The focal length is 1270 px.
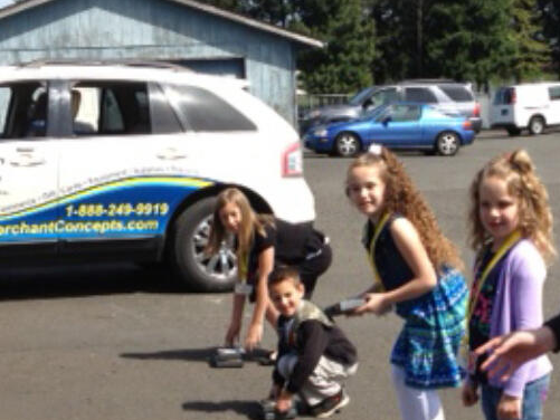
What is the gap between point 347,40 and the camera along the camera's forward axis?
215 ft

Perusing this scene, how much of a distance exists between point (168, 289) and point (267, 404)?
4602mm

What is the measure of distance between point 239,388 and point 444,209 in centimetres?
1031

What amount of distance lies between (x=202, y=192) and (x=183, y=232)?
1.28 ft

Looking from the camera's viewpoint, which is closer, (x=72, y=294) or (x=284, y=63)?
(x=72, y=294)

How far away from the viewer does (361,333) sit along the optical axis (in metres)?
9.50

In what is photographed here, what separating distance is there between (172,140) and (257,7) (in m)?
62.9

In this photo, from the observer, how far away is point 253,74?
35.6m

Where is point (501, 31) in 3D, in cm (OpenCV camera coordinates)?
(1163, -937, 6682)

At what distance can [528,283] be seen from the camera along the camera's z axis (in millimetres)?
4363

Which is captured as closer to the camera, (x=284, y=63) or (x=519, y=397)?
(x=519, y=397)

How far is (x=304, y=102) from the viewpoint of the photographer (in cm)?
5486

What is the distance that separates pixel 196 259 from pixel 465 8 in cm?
5746

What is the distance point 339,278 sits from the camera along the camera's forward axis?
12.1 m

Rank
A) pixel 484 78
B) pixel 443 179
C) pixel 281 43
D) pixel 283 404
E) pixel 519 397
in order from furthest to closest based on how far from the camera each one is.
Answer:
pixel 484 78, pixel 281 43, pixel 443 179, pixel 283 404, pixel 519 397

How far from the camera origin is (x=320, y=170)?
29.0 m

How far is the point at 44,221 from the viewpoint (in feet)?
35.6

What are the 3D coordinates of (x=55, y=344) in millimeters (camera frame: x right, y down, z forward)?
(-1619, 980, 9358)

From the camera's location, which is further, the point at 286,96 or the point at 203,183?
the point at 286,96

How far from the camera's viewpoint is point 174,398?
25.1 feet

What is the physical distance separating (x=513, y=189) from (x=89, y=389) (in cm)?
422

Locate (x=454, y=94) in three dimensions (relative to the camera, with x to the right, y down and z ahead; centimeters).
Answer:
(480, -319, 3500)

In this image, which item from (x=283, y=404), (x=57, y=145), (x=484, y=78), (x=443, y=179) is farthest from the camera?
(x=484, y=78)
